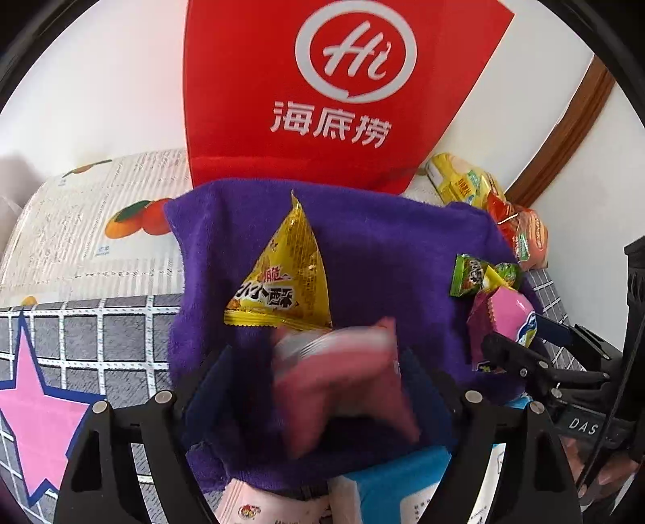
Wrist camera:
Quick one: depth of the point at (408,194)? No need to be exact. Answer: 30 centimeters
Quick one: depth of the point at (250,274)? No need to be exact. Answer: 16 centimeters
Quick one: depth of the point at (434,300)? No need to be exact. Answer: 21 centimeters
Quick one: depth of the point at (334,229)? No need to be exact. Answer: 21 centimeters
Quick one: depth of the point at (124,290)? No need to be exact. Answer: 15 centimeters
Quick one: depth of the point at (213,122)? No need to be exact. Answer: 14 centimeters
